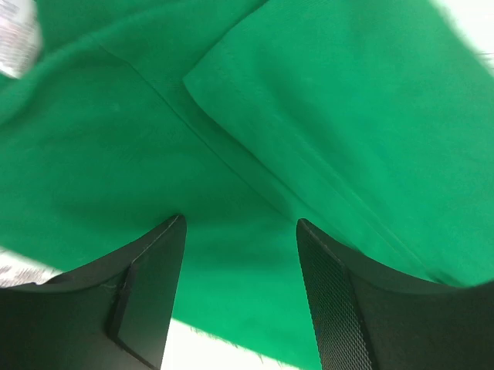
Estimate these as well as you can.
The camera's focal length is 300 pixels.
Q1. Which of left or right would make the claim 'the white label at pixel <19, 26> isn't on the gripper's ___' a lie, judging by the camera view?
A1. left

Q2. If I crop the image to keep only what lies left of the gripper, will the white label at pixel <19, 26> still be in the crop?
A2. yes

